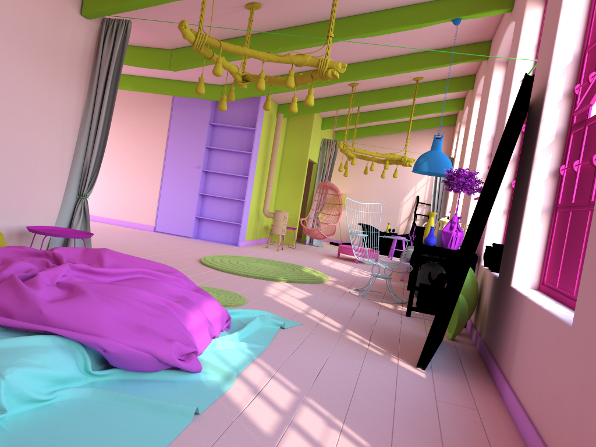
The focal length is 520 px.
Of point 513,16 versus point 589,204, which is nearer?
point 589,204

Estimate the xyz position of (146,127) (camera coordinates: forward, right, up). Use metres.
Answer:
(10.52, -3.09, 2.09)

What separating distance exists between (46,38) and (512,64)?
4.84 meters

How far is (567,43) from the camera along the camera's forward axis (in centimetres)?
378

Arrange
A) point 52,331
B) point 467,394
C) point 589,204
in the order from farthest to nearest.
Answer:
point 467,394 > point 589,204 > point 52,331

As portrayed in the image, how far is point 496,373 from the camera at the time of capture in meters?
3.75

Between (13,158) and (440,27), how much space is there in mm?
5930

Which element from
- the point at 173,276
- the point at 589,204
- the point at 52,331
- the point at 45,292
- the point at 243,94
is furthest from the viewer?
the point at 243,94

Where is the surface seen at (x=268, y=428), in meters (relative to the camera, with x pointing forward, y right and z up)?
(2.46, -0.14, -0.95)

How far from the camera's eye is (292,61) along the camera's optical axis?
16.4ft

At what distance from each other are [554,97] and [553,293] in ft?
4.77

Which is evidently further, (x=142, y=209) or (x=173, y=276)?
(x=142, y=209)

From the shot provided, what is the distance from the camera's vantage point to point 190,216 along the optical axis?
10.3 m

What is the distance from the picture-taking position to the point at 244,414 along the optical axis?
2.58 m

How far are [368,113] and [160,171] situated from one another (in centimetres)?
537

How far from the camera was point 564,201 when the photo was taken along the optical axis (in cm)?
364

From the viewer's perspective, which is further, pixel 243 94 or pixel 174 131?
pixel 174 131

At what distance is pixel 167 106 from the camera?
1042 cm

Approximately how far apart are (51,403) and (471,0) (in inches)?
253

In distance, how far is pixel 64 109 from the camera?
17.7 ft

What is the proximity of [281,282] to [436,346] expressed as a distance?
9.15ft

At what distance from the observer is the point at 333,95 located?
428 inches

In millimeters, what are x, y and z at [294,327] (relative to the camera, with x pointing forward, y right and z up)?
(4479, -33, -850)
